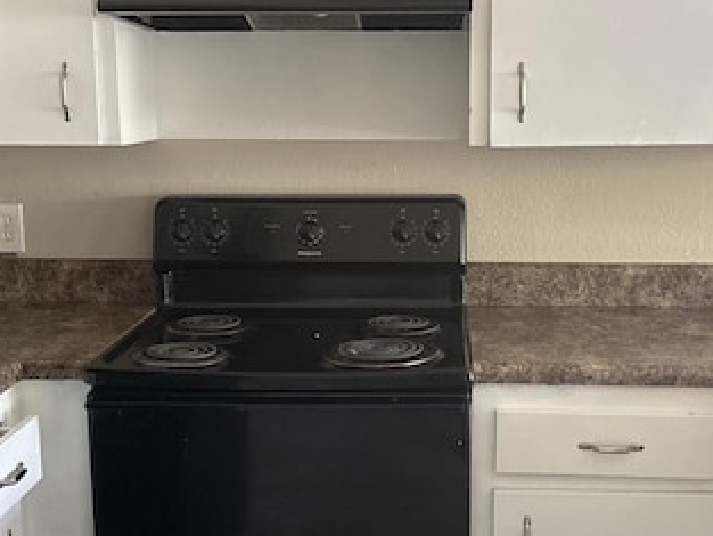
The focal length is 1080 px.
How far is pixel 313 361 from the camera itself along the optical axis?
2149mm

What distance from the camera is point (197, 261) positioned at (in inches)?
100

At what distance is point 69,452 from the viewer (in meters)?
2.13

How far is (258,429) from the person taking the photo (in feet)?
6.73

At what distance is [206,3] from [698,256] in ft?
4.23

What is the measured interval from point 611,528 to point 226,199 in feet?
3.78

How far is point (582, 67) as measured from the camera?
7.25 ft

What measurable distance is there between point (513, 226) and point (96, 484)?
1.14 m

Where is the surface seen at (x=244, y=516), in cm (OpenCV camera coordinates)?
(-21, 48, 208)

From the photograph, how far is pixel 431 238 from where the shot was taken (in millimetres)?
2508

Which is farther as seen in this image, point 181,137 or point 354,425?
point 181,137

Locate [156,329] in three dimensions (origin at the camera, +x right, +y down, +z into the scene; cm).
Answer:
(-44, 14, 240)

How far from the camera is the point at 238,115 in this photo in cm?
259

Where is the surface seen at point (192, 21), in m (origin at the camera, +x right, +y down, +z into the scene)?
(-0.36, -0.53, 2.39)

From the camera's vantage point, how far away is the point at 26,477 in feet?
6.56

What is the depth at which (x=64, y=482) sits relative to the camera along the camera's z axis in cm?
215

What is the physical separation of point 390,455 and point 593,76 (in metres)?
0.87

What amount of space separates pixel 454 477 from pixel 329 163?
0.90m

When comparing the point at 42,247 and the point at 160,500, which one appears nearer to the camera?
the point at 160,500

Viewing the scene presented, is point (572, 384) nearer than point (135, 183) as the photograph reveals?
Yes

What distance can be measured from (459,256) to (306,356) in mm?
502
